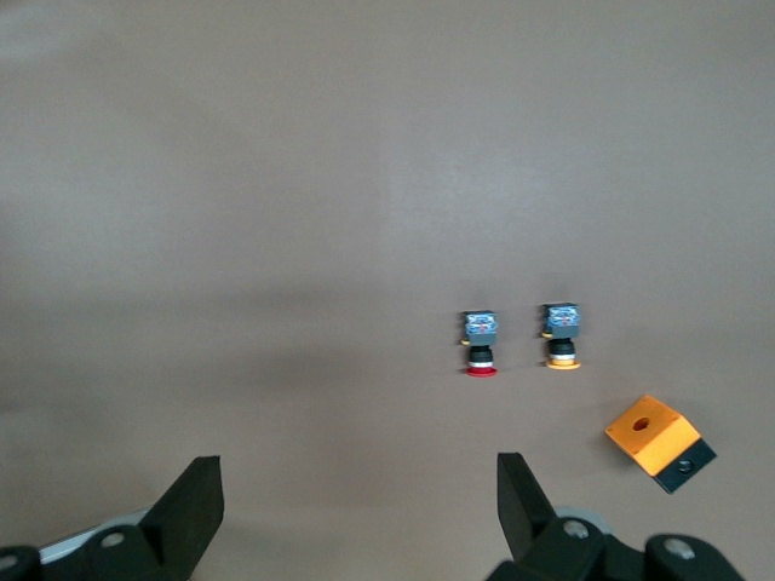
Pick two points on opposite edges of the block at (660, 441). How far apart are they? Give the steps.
True span ≈ 7.3 cm
Edge pixels: (638, 464), (684, 418)
Span in the image = √((684 − 638)² + (464 − 418)²) = 65 px
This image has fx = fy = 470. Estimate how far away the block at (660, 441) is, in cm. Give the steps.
Distance = focal length × true span ÷ span in the image = 470 × 7.3 ÷ 65 = 52.8 cm
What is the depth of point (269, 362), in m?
0.58
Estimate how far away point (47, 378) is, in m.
0.58
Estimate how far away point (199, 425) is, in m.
0.59
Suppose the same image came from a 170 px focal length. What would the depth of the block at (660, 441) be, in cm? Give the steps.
Distance = focal length × true span ÷ span in the image = 170 × 7.3 ÷ 65 = 19.1 cm
